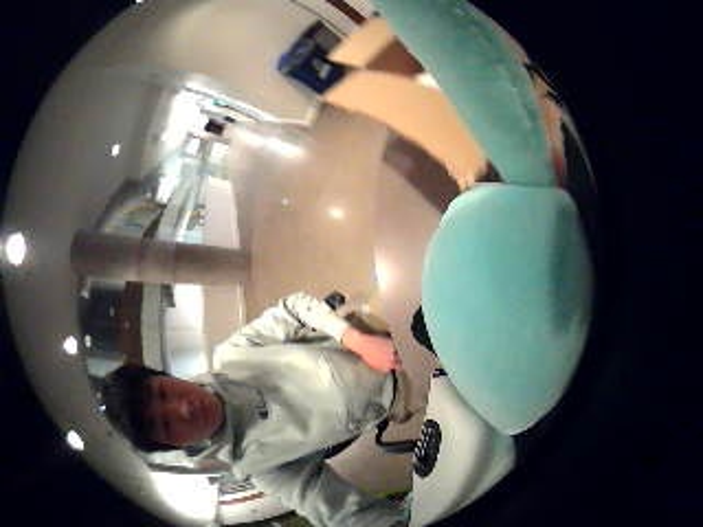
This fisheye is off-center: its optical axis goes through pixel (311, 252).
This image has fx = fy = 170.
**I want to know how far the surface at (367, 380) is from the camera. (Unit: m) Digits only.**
0.39

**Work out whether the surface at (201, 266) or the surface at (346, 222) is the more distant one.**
surface at (201, 266)

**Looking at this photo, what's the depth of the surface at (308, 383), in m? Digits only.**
0.37

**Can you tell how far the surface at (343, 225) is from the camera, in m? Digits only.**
1.43

